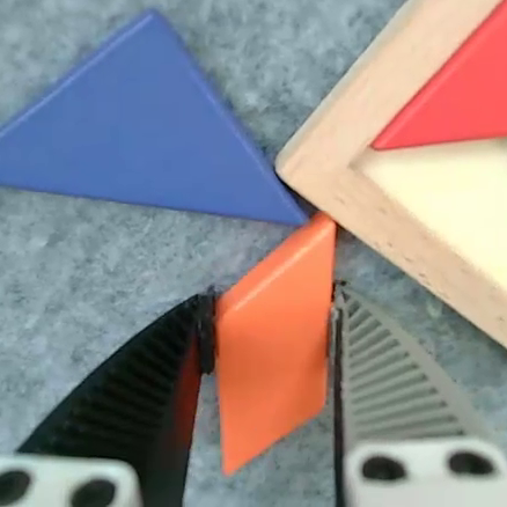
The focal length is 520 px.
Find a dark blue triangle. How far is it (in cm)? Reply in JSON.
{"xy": [134, 130], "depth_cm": 8.2}
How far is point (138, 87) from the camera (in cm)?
7.9
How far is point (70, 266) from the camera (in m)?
0.10
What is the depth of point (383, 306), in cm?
11.3
